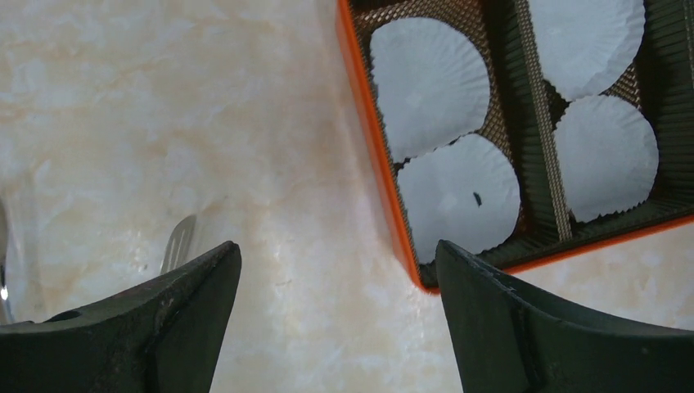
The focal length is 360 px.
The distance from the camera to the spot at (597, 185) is 28cm.
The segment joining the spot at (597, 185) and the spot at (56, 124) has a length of 41cm.
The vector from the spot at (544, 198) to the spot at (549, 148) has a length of 3cm.
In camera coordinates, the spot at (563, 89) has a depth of 27cm.
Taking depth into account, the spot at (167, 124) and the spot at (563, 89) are 30cm apart.
